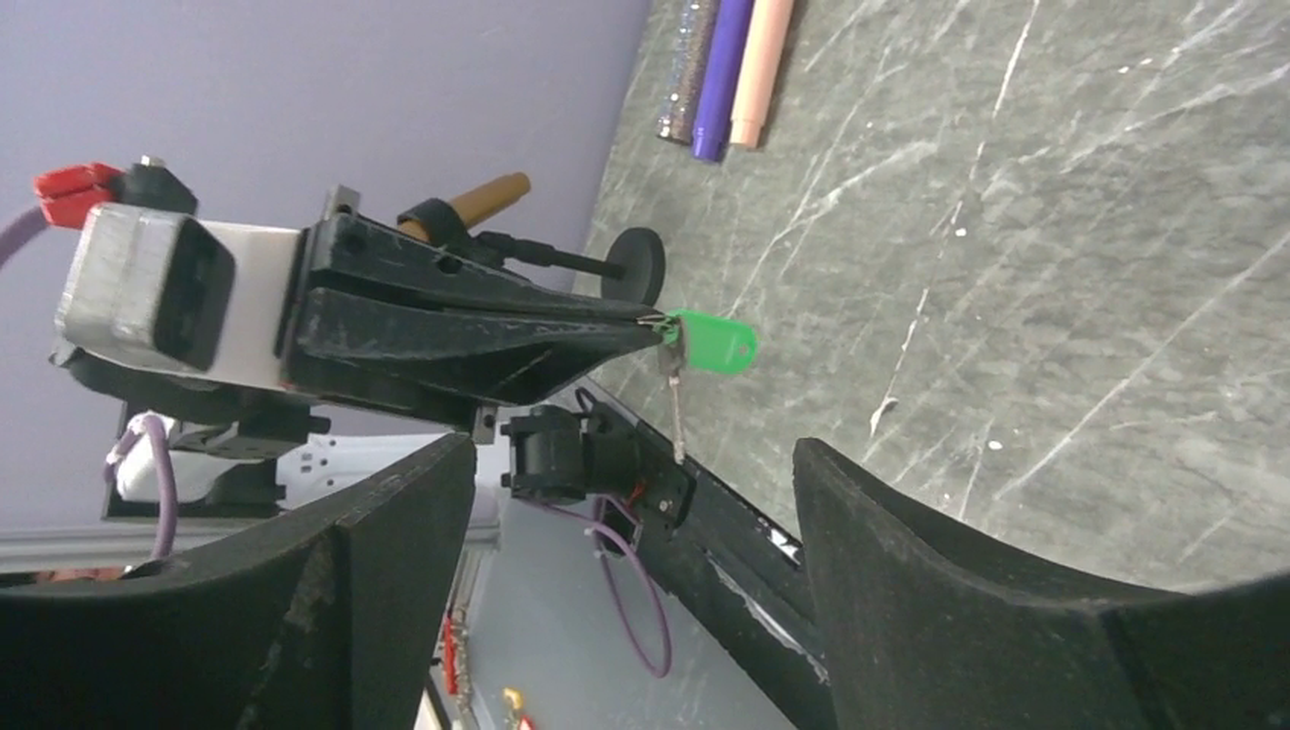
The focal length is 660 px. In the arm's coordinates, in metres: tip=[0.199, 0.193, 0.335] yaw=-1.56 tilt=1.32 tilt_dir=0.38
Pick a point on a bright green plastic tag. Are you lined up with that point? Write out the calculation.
Bright green plastic tag: at (718, 338)
Going straight down, the gripper lands at: (1168, 492)
Gap right in the image ≈ -0.060 m
Gap up in the image ≈ 0.054 m
Image right, in the arm's axes = (cos(yaw), sin(yaw)) = (cos(-1.56), sin(-1.56)) = (0.011, -1.000)
Image up, in the arm's axes = (-sin(yaw), cos(yaw)) = (1.000, 0.011)
Move = gap right × image right + gap up × image up = -0.060 × (0.011, -1.000) + 0.054 × (1.000, 0.011) = (0.053, 0.061) m
Target = tip + move = (0.199, 0.193) + (0.053, 0.061) = (0.252, 0.254) m
Length of the move = √(0.053² + 0.061²) = 0.081 m
Lined up (within 0.02 m)? 0.081 ≥ 0.02, so no
